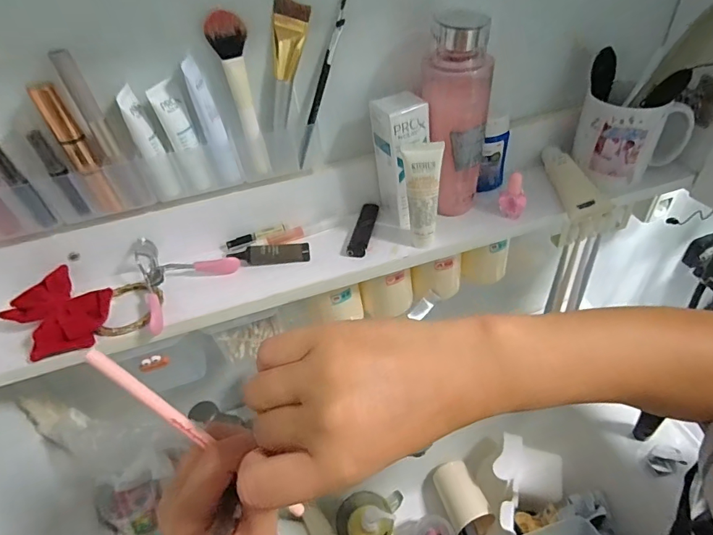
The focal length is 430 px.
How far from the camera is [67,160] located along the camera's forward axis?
0.370m

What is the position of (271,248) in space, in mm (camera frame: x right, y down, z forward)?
(-82, -19, 435)

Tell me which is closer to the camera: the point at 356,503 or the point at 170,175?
the point at 170,175

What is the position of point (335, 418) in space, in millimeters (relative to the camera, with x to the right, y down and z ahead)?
(-8, 61, 174)

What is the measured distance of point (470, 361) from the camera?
200 millimetres

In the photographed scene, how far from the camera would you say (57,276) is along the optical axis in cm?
42.4

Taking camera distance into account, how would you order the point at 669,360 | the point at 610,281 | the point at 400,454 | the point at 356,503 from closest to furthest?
the point at 400,454 → the point at 669,360 → the point at 356,503 → the point at 610,281

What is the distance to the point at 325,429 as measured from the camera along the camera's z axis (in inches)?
6.80

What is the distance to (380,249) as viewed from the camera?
1.416 ft

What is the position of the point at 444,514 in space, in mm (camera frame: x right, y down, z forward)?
(139, 384, 654)

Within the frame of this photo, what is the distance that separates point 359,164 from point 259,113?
111 mm

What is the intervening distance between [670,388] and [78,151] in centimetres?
44.6

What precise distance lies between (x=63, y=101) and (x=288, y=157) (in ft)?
0.574

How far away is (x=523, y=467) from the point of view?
2.086 feet

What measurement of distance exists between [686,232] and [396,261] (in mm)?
663

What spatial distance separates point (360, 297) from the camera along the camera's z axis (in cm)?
51.5

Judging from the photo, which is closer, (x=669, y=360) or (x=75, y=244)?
(x=669, y=360)

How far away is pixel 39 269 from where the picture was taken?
1.486 feet

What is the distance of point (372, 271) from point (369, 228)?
0.053 m

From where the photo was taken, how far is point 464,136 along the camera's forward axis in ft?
1.299

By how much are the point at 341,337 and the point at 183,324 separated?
0.259 m

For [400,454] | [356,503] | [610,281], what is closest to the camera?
[400,454]
